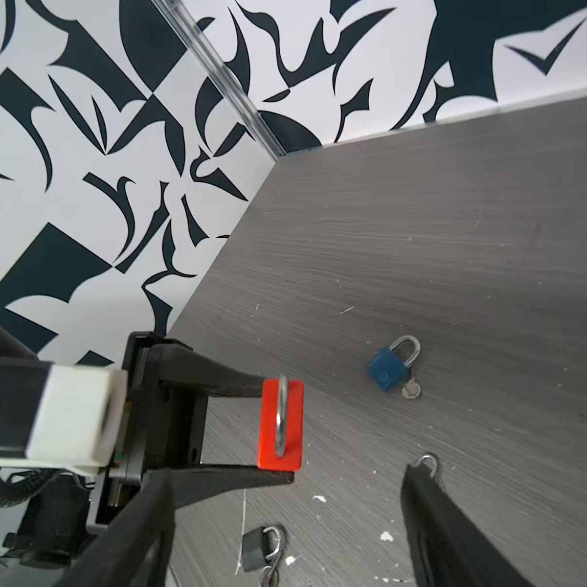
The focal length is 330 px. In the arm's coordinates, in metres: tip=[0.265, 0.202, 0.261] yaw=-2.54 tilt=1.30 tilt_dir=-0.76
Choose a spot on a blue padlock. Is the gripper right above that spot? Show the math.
Blue padlock: at (388, 368)
Spot straight below the gripper: (489, 572)
Gap right in the picture ~ -0.033 m
Gap up in the picture ~ 0.164 m
Picture right, in the arm's axes = (cos(yaw), sin(yaw)) = (cos(-2.54), sin(-2.54)) = (-0.824, -0.566)
Picture up, in the arm's axes = (-sin(yaw), cos(yaw)) = (0.566, -0.824)
Move = gap right * picture right + gap up * picture up = -0.033 * (-0.824, -0.566) + 0.164 * (0.566, -0.824) = (0.120, -0.116) m
Target = tip + move = (0.265, 0.202) + (0.120, -0.116) = (0.385, 0.086) m
Distance to move = sqrt(0.120**2 + (-0.116)**2) = 0.167 m
Lined up (within 0.02 m)? 0.167 >= 0.02, so no
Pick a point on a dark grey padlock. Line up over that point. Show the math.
Dark grey padlock: at (256, 549)
Spot straight below the gripper: (489, 572)
Gap right in the picture ~ -0.213 m
Gap up in the picture ~ 0.031 m
Picture right, in the arm's axes = (cos(yaw), sin(yaw)) = (cos(-2.54), sin(-2.54)) = (-0.824, -0.566)
Picture up, in the arm's axes = (-sin(yaw), cos(yaw)) = (0.566, -0.824)
Move = gap right * picture right + gap up * picture up = -0.213 * (-0.824, -0.566) + 0.031 * (0.566, -0.824) = (0.193, 0.095) m
Target = tip + move = (0.265, 0.202) + (0.193, 0.095) = (0.458, 0.297) m
Distance to move = sqrt(0.193**2 + 0.095**2) = 0.215 m
Lined up before the move (within 0.02 m)? 0.215 >= 0.02, so no
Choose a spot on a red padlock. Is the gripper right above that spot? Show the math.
Red padlock: at (280, 432)
Spot straight below the gripper: (489, 572)
Gap right in the picture ~ -0.032 m
Gap up in the picture ~ 0.035 m
Picture right, in the arm's axes = (cos(yaw), sin(yaw)) = (cos(-2.54), sin(-2.54)) = (-0.824, -0.566)
Picture up, in the arm's axes = (-sin(yaw), cos(yaw)) = (0.566, -0.824)
Move = gap right * picture right + gap up * picture up = -0.032 * (-0.824, -0.566) + 0.035 * (0.566, -0.824) = (0.046, -0.011) m
Target = tip + move = (0.265, 0.202) + (0.046, -0.011) = (0.311, 0.191) m
Distance to move = sqrt(0.046**2 + (-0.011)**2) = 0.047 m
Lined up (within 0.02 m)? 0.047 >= 0.02, so no
